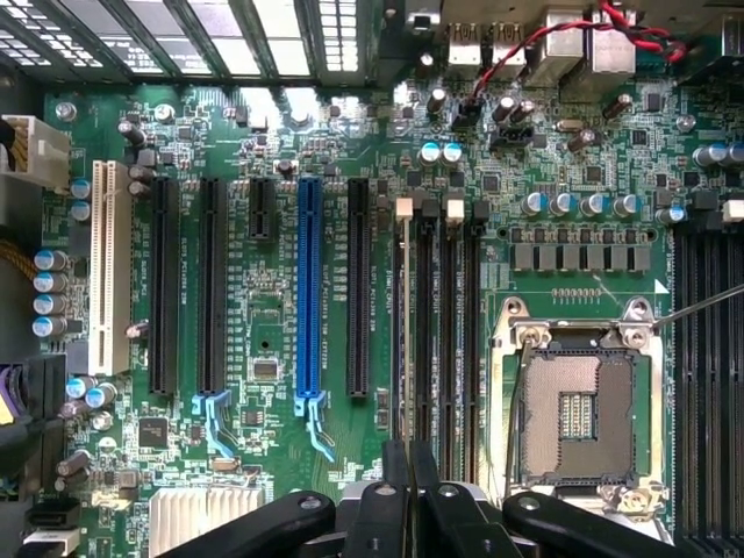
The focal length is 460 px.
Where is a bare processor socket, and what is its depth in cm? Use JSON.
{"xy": [578, 412], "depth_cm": 19.7}
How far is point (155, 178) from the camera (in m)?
0.190
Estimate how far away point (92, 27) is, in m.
0.159
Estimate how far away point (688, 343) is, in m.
0.200
